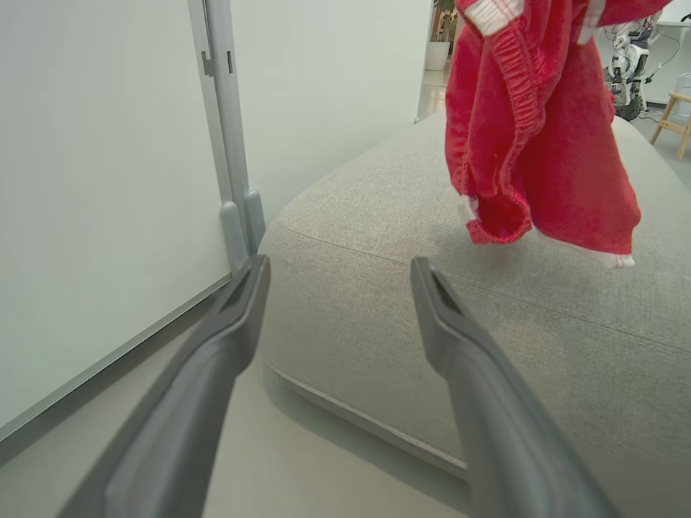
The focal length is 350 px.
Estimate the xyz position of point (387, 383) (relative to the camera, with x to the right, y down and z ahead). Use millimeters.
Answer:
(47, 138, 398)

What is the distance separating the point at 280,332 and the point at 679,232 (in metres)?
0.46

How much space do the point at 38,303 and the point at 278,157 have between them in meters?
0.52

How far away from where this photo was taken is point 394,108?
120.7 cm

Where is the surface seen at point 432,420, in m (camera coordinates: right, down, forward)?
(0.096, 0.176, 0.391)

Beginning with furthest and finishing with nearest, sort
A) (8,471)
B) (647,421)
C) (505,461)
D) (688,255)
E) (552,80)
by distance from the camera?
(8,471)
(688,255)
(647,421)
(552,80)
(505,461)

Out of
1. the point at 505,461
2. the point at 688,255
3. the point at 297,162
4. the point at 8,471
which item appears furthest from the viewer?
the point at 297,162

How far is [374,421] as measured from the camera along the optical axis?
1.489ft

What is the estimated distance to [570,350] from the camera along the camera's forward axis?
304mm

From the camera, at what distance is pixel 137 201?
0.52 metres

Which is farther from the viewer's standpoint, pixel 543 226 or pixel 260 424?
pixel 260 424

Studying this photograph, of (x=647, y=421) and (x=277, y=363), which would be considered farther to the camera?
(x=277, y=363)

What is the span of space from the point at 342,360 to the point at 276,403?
23.6cm

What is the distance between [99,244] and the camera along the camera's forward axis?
491 millimetres

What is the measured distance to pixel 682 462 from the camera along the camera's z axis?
287mm

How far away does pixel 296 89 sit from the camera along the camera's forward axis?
760 mm

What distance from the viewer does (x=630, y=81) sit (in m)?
2.38

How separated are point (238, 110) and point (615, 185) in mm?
598

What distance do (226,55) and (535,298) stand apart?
59.7cm

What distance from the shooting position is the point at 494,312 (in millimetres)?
326

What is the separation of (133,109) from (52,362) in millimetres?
379

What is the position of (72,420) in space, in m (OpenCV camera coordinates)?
(-0.433, 0.258, 0.535)

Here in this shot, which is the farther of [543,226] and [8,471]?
[8,471]
